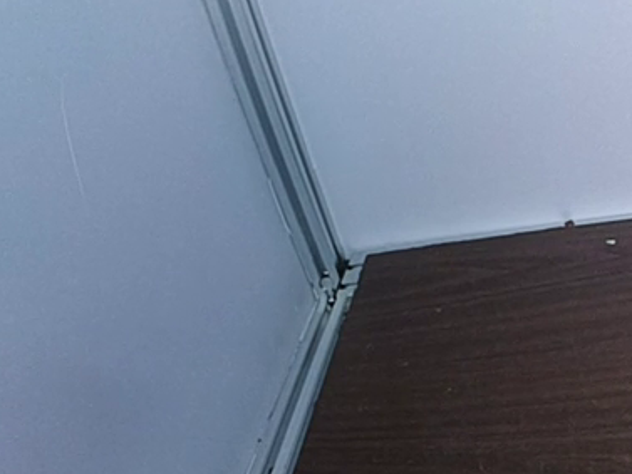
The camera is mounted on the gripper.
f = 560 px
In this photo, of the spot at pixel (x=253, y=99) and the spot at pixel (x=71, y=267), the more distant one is the spot at pixel (x=253, y=99).
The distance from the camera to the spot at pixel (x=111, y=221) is 27.9 centimetres.
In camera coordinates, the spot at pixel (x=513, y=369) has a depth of 30.8 centimetres.
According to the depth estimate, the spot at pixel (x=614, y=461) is 22.6 centimetres from the camera.
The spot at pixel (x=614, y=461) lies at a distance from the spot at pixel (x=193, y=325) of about 24.0 centimetres.
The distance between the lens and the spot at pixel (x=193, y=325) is 32.2 centimetres.
